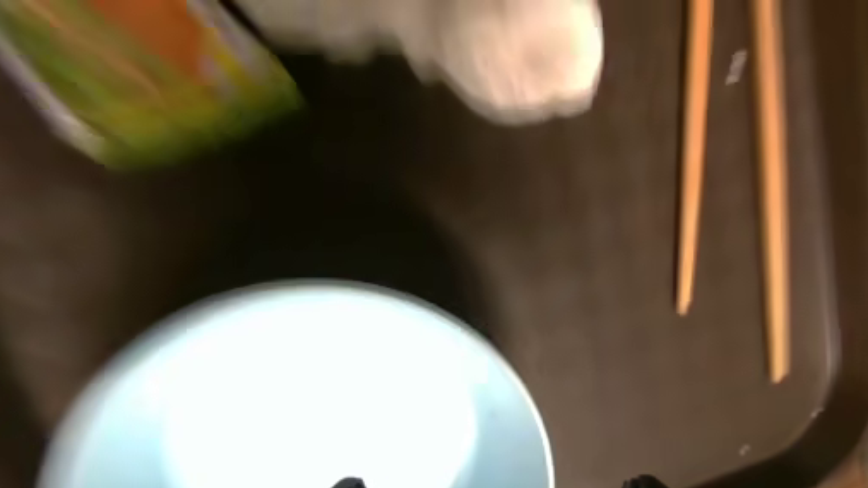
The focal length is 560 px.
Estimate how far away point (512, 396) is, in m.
0.152
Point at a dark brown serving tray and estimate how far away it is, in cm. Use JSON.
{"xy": [606, 257], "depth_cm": 19.6}
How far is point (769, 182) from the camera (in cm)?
20.3
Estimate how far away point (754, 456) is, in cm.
22.7
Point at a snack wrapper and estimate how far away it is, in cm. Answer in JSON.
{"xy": [136, 69], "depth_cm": 14.4}
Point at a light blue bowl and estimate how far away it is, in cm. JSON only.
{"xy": [283, 427], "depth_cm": 17.6}
